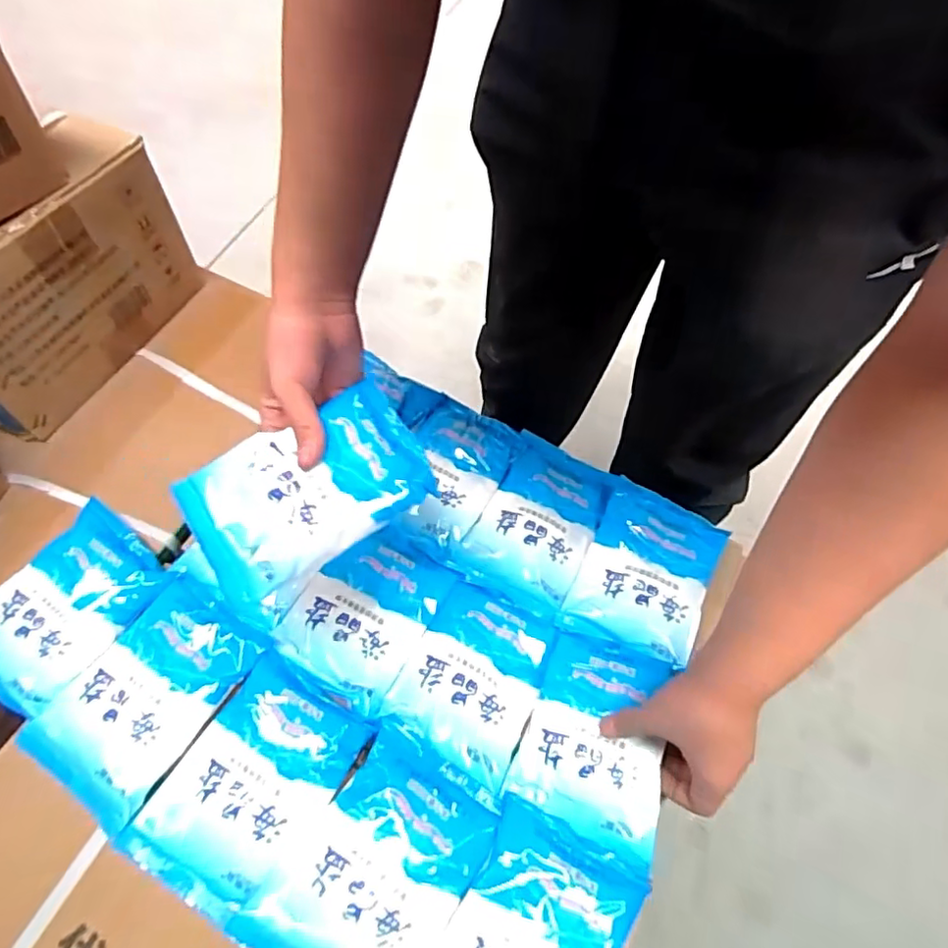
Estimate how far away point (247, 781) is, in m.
0.46
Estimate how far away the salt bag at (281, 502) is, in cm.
44.0
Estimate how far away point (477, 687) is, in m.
0.51
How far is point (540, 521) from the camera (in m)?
0.59
